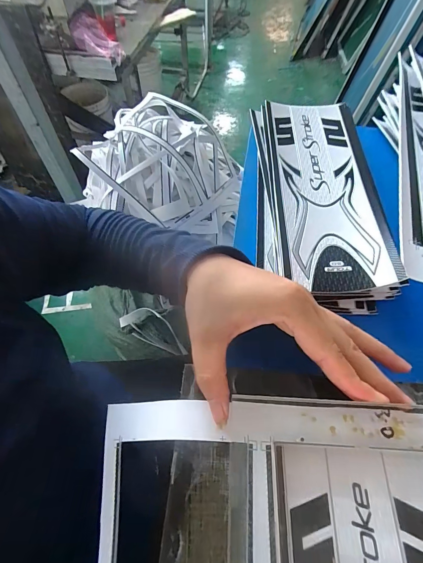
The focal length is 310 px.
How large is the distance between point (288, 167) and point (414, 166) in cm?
11.8

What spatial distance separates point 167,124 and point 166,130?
11 mm

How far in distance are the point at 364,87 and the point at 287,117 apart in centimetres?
198.3

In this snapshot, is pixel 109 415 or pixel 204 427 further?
pixel 109 415

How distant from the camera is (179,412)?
8.02 inches

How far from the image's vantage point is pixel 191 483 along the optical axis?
0.19 meters

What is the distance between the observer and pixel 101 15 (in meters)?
1.38

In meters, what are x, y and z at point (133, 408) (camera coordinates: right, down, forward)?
(-0.059, 0.095, 0.229)

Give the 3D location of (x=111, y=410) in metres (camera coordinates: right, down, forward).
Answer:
(-0.077, 0.100, 0.236)

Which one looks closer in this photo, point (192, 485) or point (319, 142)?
point (192, 485)

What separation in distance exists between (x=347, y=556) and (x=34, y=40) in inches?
69.28

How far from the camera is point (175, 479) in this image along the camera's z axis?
188 millimetres

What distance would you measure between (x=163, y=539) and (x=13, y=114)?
1703mm

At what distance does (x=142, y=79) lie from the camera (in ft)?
7.87

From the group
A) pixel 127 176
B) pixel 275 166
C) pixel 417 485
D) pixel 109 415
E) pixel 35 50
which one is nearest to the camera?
pixel 417 485

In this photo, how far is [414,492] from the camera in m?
0.17

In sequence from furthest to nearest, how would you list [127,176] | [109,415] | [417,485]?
1. [127,176]
2. [109,415]
3. [417,485]

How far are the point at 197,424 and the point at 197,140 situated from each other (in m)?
0.59

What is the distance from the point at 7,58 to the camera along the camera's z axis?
2.208 feet

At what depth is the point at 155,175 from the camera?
0.65m

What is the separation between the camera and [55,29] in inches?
48.75

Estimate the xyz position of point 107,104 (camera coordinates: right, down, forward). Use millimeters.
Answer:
(-687, -1171, 2019)
